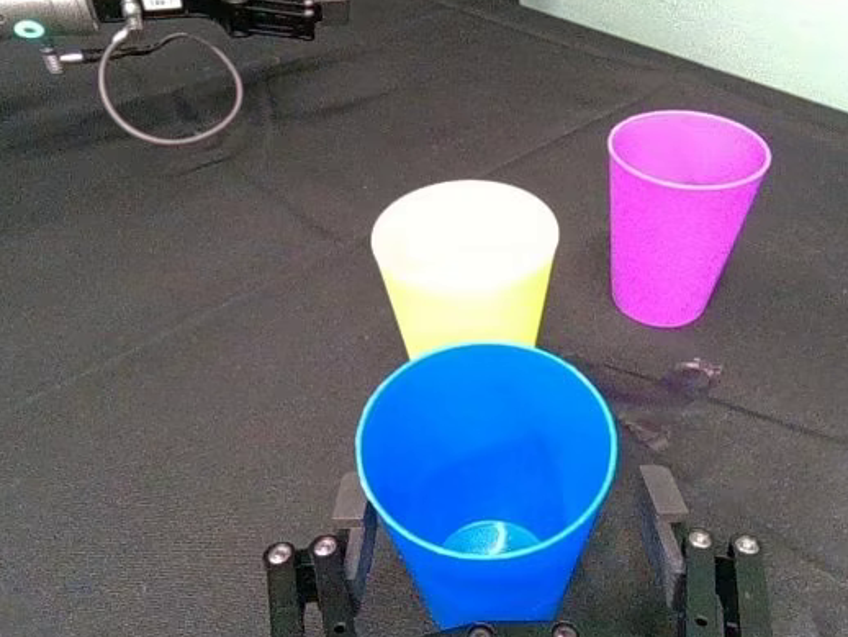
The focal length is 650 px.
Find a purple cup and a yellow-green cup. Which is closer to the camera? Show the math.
Purple cup: at (690, 169), depth ≈ 29.2 cm
Yellow-green cup: at (464, 248), depth ≈ 24.5 cm
Depths: 24.5 < 29.2
Answer: yellow-green cup
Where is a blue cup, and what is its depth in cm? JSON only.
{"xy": [488, 442], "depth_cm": 20.5}
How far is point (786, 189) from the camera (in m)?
0.378
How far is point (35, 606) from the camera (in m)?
0.211
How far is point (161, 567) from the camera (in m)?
0.219
